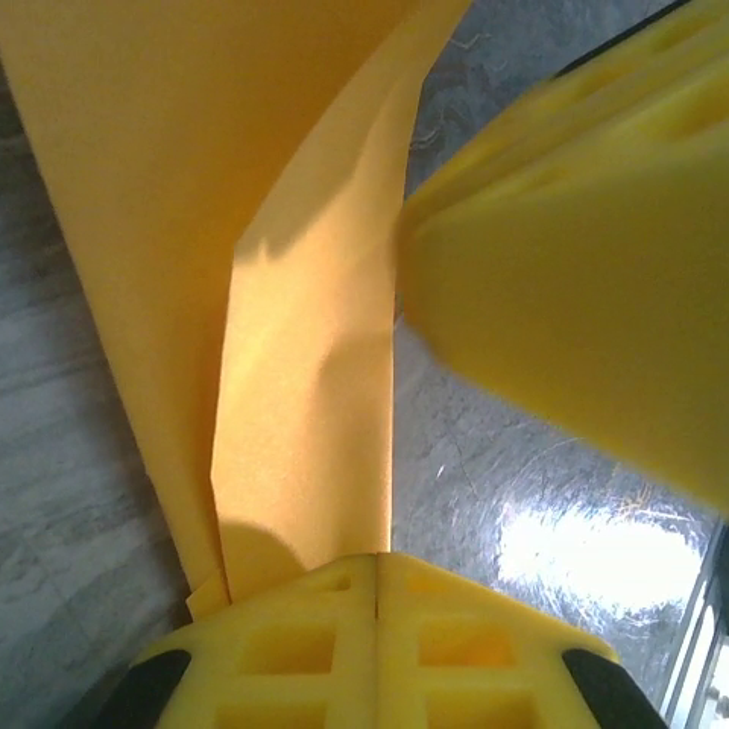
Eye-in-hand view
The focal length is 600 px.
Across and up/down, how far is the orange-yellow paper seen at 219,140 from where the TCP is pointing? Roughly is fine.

It needs 0.02 m to the left and 0.06 m up.

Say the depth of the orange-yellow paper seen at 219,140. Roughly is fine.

0.07 m or so.

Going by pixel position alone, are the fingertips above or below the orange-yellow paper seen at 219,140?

In the image, the fingertips are below the orange-yellow paper seen at 219,140.

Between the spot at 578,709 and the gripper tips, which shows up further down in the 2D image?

The spot at 578,709 is further down in the 2D image.

